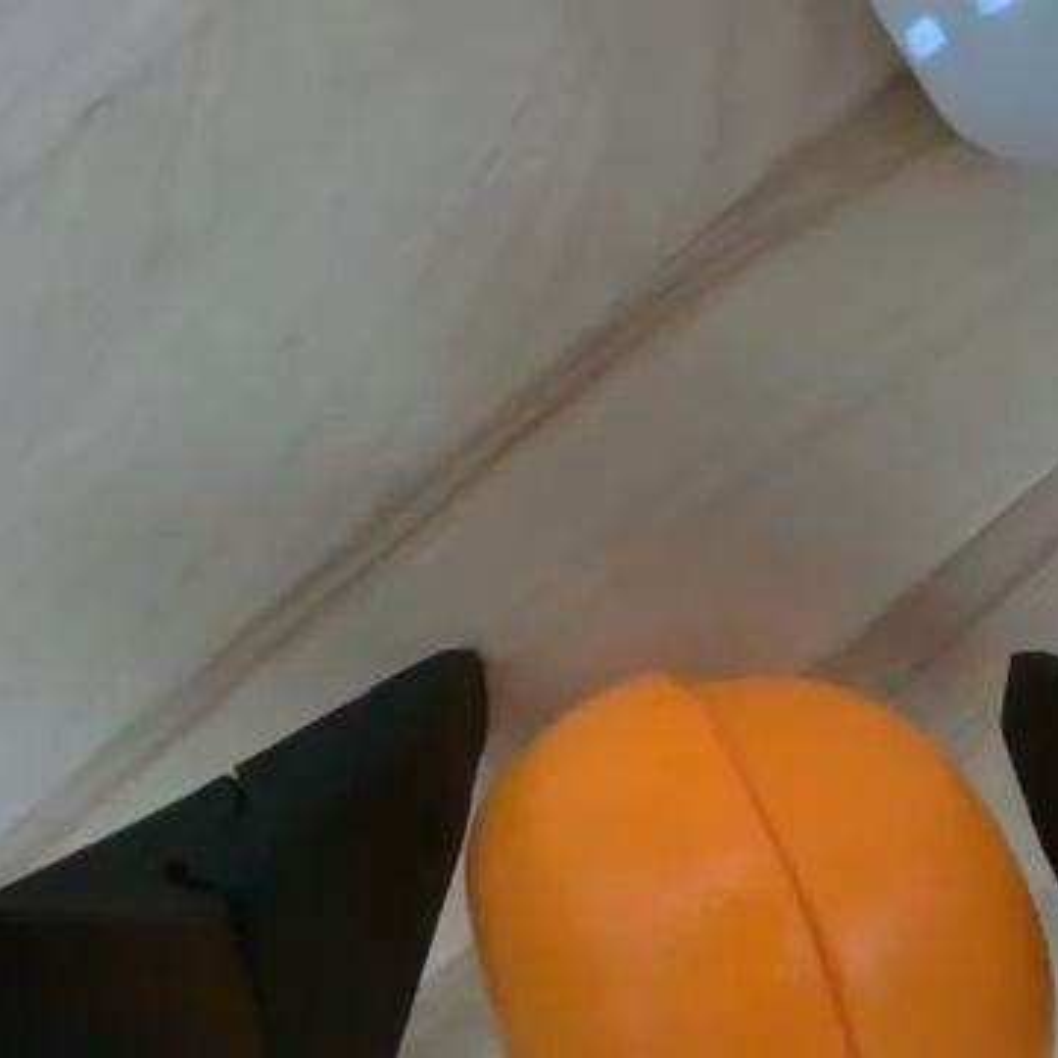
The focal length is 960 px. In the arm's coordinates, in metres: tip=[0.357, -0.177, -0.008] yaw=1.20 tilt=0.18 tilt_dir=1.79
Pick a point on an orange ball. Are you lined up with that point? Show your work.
Orange ball: at (747, 886)
Where the gripper would land: (747, 705)
Offset right in the picture ~ -0.008 m
Offset up in the picture ~ -0.001 m
Picture right, in the arm's axes = (cos(yaw), sin(yaw)) = (cos(1.20), sin(1.20)) = (0.362, 0.932)
Picture up, in the arm's axes = (-sin(yaw), cos(yaw)) = (-0.932, 0.362)
Move = offset right * picture right + offset up * picture up = -0.008 * (0.362, 0.932) + (-0.001) * (-0.932, 0.362) = (-0.002, -0.008) m
Goal = tip + move = (0.357, -0.177) + (-0.002, -0.008) = (0.355, -0.185) m
Distance to move = sqrt((-0.002)**2 + (-0.008)**2) = 0.008 m
Lined up (within 0.02 m)? 0.008 < 0.02, so yes
